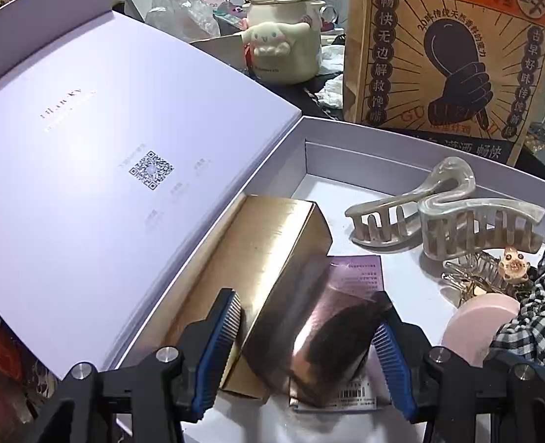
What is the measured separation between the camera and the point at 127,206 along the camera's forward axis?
0.460ft

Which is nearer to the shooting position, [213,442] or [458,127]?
[213,442]

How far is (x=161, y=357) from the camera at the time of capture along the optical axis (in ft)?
0.250

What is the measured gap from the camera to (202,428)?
13.3 cm

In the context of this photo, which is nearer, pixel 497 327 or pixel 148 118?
pixel 497 327

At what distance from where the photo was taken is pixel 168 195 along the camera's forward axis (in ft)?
0.491

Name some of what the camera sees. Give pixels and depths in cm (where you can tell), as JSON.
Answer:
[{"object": "smoky translucent faceted cap", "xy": [302, 327]}, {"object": "purple carton", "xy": [354, 283]}, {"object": "open lilac gift box", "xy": [417, 149], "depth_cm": 18.4}]

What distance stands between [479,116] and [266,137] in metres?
0.157

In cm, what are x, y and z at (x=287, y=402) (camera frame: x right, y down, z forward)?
(0.6, 9.5, 13.8)

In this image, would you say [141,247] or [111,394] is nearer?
[111,394]

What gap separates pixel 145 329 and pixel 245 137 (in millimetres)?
124

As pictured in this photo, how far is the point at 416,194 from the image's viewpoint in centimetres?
18.0

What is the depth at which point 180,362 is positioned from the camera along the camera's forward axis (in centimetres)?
7.6

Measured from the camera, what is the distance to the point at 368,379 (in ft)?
0.414

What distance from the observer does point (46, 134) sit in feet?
0.455

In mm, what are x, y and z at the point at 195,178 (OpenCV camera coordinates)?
(-42, -23, 159)

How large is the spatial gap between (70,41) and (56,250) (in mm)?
181

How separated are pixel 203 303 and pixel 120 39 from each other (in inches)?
8.35
